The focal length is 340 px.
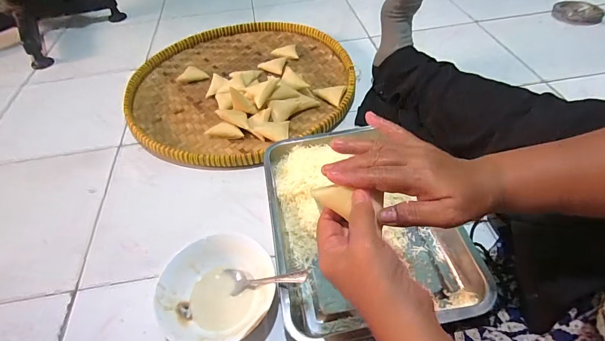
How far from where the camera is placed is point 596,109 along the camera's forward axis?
17.86 inches

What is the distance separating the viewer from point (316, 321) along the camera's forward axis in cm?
43.1

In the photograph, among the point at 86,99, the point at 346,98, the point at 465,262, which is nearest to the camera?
the point at 465,262

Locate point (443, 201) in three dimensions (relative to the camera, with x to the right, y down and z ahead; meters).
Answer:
(0.117, 0.026, 0.280)

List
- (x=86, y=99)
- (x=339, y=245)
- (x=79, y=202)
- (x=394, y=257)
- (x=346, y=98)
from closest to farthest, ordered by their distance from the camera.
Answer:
(x=394, y=257) < (x=339, y=245) < (x=79, y=202) < (x=346, y=98) < (x=86, y=99)

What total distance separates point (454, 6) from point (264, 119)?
738 millimetres

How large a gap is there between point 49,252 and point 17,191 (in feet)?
0.569

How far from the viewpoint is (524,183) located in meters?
0.301

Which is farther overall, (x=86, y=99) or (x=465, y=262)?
(x=86, y=99)

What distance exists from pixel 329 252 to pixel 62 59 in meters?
1.062

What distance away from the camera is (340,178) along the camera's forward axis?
30.2 cm

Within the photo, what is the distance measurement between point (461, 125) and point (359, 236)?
0.390m

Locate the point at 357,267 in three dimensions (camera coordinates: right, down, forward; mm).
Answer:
(41, 72, 253)

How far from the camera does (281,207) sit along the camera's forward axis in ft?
1.712

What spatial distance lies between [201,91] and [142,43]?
0.418 metres

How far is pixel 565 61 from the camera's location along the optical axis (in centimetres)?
78.1

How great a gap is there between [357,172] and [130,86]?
0.682 m

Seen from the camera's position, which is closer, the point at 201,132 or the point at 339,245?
the point at 339,245

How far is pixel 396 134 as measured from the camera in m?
0.343

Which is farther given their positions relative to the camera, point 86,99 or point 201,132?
point 86,99

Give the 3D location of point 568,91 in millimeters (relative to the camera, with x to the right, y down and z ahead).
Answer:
(582, -173, 741)

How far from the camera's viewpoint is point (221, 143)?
0.672m

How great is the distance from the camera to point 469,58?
2.721ft
